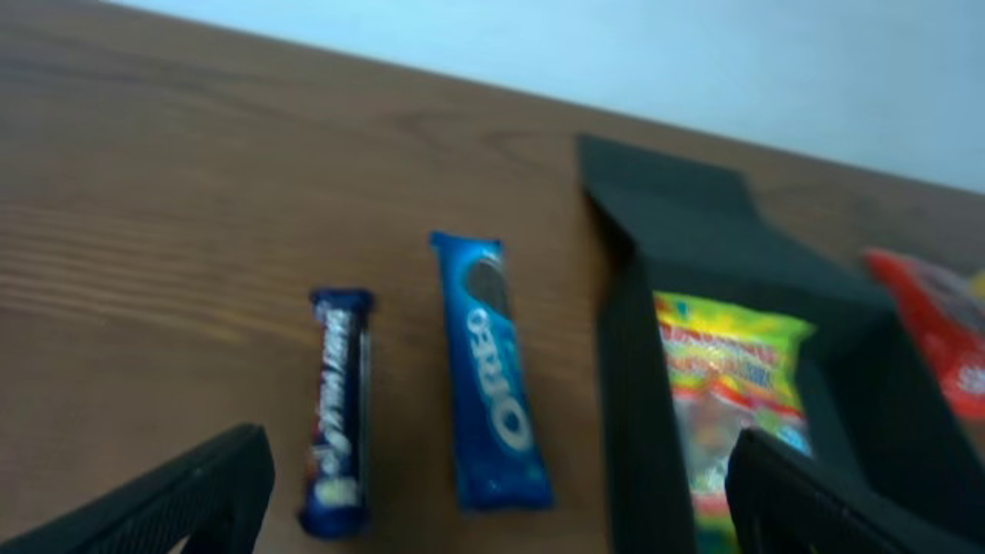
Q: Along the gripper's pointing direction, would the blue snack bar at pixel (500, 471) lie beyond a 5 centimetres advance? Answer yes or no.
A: Yes.
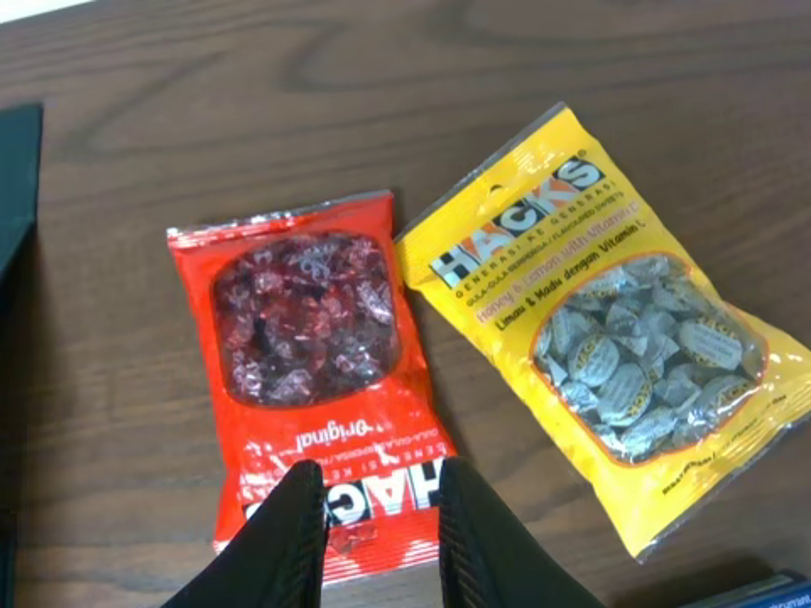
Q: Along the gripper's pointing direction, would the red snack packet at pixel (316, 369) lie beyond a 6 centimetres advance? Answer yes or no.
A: Yes.
